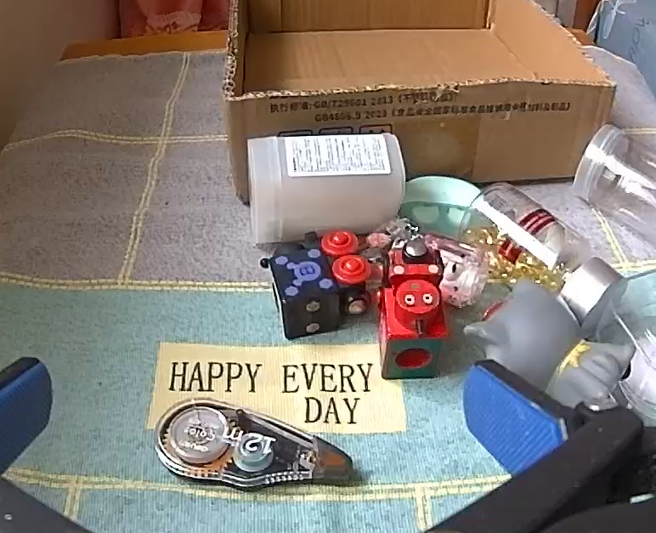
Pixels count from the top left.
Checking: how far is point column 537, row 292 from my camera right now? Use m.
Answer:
About 0.294 meters from the camera.
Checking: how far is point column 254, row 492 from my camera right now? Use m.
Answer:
About 0.260 meters from the camera.
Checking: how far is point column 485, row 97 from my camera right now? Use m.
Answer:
About 0.365 meters from the camera.
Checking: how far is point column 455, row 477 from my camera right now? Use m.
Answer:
About 0.267 meters from the camera.
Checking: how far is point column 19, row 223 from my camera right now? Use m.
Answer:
About 0.377 meters from the camera.
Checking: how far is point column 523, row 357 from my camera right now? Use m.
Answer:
About 0.273 meters from the camera.
